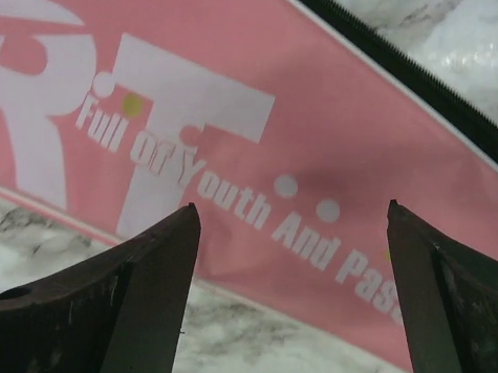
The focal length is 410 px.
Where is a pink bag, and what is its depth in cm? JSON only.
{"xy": [157, 71], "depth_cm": 19.9}
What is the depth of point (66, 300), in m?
0.07
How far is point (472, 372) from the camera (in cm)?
7.4
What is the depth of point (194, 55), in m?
0.20
